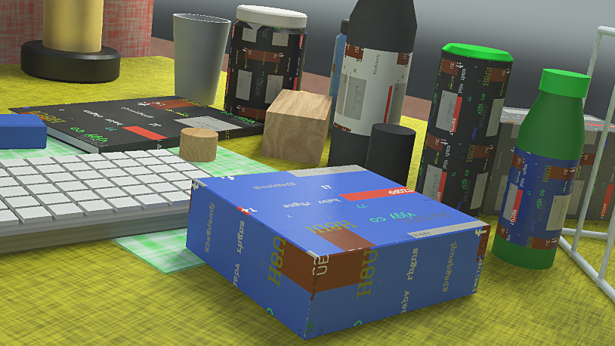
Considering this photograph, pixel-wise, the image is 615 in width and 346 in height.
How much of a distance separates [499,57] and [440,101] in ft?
0.175

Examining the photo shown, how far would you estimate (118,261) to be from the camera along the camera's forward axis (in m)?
0.409

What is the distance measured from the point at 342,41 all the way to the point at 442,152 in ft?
0.880

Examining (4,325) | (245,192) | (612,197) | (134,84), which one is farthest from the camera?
(134,84)

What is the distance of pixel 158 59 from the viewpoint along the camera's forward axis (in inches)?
44.34

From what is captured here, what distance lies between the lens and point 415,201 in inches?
17.40

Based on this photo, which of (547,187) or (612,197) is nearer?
(547,187)

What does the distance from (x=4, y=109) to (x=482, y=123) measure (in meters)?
0.465

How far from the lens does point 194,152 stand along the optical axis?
2.001 feet

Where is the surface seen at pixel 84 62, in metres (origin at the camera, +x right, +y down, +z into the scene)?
(-0.270, -0.134, 0.857)

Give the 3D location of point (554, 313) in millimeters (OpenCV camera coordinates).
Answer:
(147, 83, 425)

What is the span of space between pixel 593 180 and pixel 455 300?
15.5cm

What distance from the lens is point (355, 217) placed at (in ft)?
1.303

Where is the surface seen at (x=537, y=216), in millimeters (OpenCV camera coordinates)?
(154, 29, 477)

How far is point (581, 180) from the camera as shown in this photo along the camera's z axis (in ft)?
1.969

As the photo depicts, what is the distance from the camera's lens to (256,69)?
768mm

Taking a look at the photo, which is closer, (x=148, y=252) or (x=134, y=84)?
(x=148, y=252)

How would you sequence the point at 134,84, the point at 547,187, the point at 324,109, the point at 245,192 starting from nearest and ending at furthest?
the point at 245,192, the point at 547,187, the point at 324,109, the point at 134,84

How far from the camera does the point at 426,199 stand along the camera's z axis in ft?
1.471

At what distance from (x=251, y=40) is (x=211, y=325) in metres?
0.463

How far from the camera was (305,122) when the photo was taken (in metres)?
0.654

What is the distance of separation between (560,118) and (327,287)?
21.3 cm
